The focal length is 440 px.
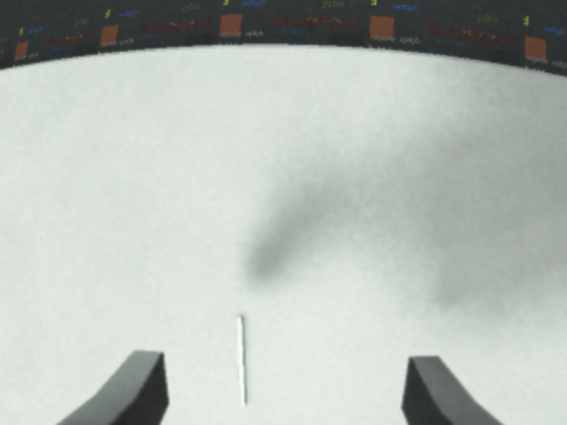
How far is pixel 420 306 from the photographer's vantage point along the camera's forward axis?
160mm

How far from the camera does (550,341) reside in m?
0.147

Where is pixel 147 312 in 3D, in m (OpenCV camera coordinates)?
(-0.061, 0.044, 0.186)

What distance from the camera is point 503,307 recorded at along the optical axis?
0.499ft

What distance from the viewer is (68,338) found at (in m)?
0.197

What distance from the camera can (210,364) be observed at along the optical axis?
179 millimetres

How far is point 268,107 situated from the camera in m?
0.173

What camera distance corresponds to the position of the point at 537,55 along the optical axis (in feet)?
2.756

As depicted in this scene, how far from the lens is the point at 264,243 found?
173mm

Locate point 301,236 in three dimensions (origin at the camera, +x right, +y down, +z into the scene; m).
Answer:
(0.007, 0.009, 0.170)

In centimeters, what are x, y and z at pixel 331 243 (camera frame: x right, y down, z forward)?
(1.9, 1.2, 16.7)

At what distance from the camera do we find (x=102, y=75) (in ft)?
0.625
